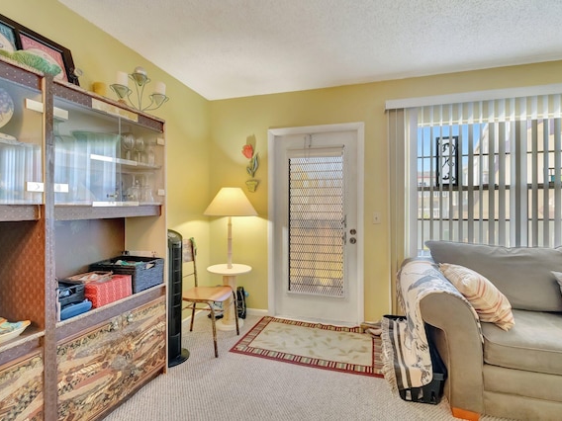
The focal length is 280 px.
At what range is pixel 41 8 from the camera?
1.69m

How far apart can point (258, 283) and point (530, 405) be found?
2316 millimetres

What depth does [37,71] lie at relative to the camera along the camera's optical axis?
1.30 metres

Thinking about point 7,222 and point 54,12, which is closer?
point 7,222

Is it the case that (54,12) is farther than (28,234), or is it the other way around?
(54,12)

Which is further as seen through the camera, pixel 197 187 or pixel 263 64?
pixel 197 187

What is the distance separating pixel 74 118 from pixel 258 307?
237 cm

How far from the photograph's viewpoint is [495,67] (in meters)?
2.39

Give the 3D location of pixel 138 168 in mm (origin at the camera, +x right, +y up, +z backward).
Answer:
(-1009, 298, -2053)

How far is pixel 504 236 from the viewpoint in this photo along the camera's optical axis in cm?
237

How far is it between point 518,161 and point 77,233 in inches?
134

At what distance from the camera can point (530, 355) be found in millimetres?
1472

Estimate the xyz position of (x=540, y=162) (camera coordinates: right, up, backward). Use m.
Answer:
(2.20, 0.41, -2.29)

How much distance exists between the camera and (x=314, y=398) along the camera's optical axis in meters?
1.77

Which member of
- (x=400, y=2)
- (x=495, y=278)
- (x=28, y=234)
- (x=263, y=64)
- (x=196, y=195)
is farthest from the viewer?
(x=196, y=195)

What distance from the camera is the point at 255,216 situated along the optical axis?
308 cm

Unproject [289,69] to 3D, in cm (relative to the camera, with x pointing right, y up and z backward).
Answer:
(8, 127, -254)

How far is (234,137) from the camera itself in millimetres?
3180

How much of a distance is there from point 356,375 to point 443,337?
2.27 ft

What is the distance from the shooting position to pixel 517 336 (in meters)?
1.55

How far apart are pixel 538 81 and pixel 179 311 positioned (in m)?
3.53

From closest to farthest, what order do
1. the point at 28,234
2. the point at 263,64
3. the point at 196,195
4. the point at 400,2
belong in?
the point at 28,234 < the point at 400,2 < the point at 263,64 < the point at 196,195

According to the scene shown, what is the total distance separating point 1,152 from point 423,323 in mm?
2372
